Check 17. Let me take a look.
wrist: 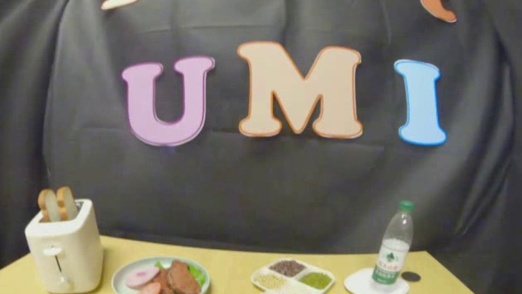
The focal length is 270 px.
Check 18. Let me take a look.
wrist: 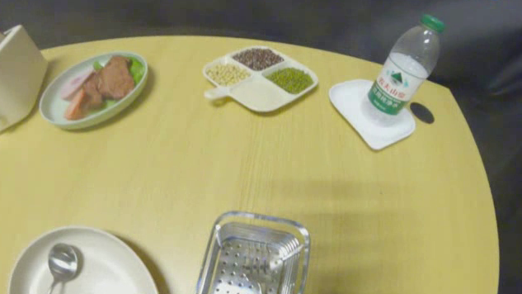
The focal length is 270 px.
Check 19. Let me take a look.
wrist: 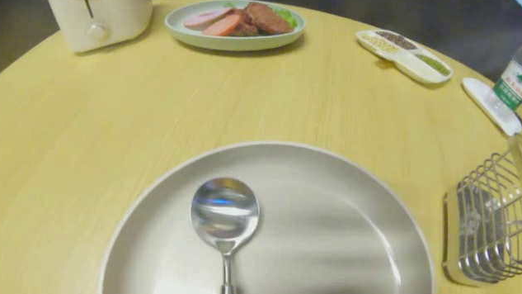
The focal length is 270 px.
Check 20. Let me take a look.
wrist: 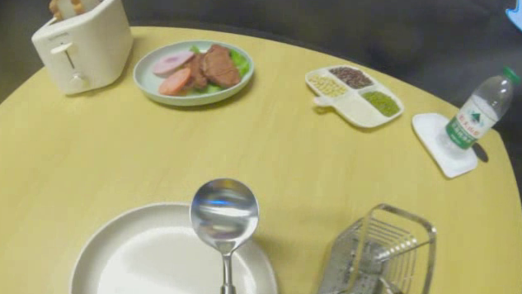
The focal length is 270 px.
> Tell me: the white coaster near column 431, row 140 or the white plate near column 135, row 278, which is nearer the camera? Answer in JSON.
{"estimate": "white plate"}
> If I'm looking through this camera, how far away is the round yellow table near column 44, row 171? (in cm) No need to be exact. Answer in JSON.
{"estimate_cm": 33}
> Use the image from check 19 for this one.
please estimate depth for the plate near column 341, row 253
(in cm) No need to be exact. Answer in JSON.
{"estimate_cm": 17}
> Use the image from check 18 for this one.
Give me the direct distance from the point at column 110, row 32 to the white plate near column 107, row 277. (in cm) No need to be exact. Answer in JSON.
{"estimate_cm": 72}
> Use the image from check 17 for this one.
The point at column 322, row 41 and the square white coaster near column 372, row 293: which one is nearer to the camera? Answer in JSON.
{"estimate": "square white coaster near column 372, row 293"}
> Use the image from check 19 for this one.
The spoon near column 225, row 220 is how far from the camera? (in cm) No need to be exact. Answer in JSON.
{"estimate_cm": 17}
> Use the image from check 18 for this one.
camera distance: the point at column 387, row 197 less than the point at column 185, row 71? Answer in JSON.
{"estimate": true}
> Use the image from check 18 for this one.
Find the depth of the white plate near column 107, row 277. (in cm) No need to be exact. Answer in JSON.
{"estimate_cm": 23}
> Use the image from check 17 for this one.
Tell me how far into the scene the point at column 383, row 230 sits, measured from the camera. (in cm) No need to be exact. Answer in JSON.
{"estimate_cm": 75}
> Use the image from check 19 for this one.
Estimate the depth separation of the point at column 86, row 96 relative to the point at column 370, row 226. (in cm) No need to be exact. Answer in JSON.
{"estimate_cm": 11}
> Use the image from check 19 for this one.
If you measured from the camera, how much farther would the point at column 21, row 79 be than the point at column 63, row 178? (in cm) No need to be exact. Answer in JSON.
{"estimate_cm": 13}
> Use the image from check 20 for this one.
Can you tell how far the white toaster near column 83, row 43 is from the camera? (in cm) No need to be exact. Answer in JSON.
{"estimate_cm": 36}
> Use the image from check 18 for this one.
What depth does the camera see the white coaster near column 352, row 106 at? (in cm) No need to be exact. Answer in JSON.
{"estimate_cm": 43}
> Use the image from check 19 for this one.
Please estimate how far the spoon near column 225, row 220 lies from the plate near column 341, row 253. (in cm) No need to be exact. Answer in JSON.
{"estimate_cm": 9}
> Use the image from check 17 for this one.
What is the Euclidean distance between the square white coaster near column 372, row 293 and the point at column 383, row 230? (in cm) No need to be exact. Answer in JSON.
{"estimate_cm": 33}
